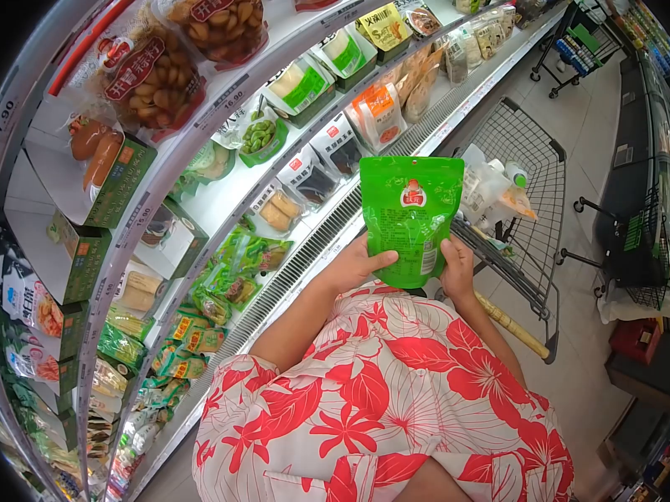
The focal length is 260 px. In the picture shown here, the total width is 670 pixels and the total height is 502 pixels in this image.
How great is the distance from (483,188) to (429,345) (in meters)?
0.740

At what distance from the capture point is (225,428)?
189mm

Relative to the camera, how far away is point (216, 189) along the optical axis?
1.954 ft

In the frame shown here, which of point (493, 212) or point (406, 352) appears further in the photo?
point (493, 212)

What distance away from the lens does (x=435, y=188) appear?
336 millimetres

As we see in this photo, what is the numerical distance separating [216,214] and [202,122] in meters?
0.339

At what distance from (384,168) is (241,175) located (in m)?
0.400

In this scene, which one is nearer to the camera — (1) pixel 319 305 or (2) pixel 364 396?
(2) pixel 364 396

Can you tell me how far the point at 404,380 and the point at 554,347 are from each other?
53.2cm

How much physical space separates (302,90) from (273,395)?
0.577 meters

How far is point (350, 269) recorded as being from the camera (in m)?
0.380

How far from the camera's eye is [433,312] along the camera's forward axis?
0.368m

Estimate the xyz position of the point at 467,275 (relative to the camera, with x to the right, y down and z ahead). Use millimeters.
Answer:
(209, 38, 369)

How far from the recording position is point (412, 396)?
0.672 ft

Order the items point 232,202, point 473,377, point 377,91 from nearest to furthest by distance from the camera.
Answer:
point 473,377 → point 232,202 → point 377,91

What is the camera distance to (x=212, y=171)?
21.14 inches

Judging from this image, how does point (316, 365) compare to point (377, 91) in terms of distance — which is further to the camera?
point (377, 91)

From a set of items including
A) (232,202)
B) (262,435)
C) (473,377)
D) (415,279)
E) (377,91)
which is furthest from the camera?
(377,91)

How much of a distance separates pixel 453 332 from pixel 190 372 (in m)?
1.073

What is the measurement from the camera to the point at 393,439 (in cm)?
16.1

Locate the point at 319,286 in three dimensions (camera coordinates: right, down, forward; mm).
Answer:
(-24, 54, 394)

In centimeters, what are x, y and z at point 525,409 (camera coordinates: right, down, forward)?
(21.2, 17.6, 18.8)

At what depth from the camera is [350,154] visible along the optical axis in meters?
0.881
